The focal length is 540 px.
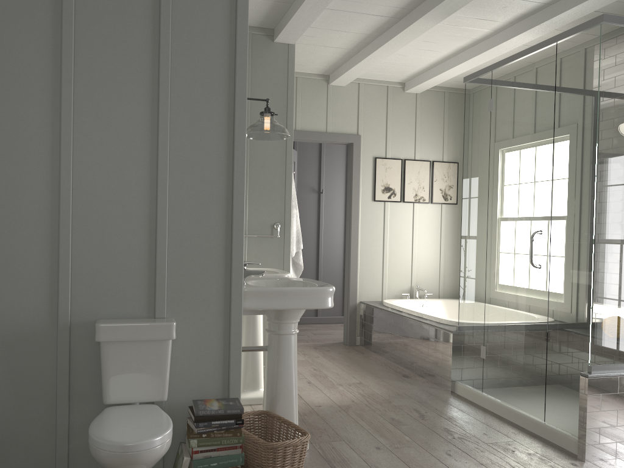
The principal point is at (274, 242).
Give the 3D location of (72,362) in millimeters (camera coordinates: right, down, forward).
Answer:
(-864, 512, 2300)

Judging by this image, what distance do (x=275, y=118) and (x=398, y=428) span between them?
248cm

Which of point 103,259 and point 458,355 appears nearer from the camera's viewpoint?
point 103,259

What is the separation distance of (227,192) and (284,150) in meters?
1.98

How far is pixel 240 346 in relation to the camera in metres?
2.47

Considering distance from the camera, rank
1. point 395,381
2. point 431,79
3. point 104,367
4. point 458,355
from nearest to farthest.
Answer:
point 104,367 < point 458,355 < point 395,381 < point 431,79

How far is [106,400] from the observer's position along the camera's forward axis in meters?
2.24

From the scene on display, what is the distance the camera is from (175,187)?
2.39m

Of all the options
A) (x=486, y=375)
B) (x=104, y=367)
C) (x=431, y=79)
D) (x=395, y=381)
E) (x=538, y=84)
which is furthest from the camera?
(x=431, y=79)

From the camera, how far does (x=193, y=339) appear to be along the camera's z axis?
243 cm

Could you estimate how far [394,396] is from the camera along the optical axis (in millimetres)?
3907

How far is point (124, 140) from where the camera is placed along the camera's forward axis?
2.33 m

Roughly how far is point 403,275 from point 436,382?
5.62 ft

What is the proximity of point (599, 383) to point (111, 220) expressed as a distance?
8.58 ft

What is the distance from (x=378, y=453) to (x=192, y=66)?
2.18 m

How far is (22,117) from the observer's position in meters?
2.23

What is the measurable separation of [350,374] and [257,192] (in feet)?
5.56

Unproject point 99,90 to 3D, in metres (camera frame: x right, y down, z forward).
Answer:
(-0.75, -0.65, 2.30)

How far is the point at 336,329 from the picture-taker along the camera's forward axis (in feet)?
21.4

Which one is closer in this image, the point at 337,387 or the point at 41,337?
the point at 41,337

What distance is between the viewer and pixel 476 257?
384 centimetres

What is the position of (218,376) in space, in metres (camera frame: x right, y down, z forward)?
(-0.26, 0.61, 2.46)

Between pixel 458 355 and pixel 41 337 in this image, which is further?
pixel 458 355
